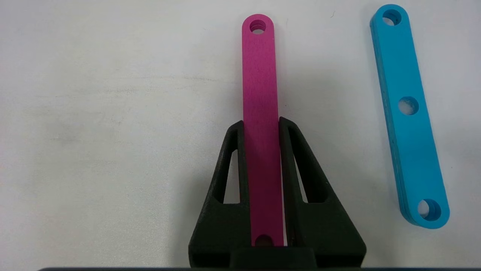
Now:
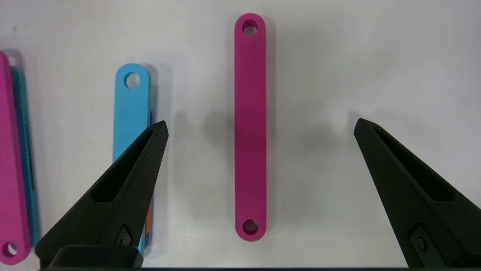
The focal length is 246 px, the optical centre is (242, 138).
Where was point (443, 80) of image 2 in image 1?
out of view
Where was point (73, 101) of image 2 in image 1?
out of view
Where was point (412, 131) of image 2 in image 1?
out of view
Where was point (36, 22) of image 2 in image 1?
out of view
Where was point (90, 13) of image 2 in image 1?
out of view
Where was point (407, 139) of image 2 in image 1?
out of view
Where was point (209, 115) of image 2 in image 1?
out of view
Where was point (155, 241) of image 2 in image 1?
out of view
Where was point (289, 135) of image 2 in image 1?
out of view
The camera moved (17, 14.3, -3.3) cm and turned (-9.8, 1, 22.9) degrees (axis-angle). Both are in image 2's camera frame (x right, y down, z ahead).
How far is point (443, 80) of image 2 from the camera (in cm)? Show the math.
Same point in image 1: out of view, so can't triangulate
Estimated depth: about 13.5 cm
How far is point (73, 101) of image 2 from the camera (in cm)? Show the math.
Same point in image 1: out of view, so can't triangulate
Estimated depth: about 15.3 cm
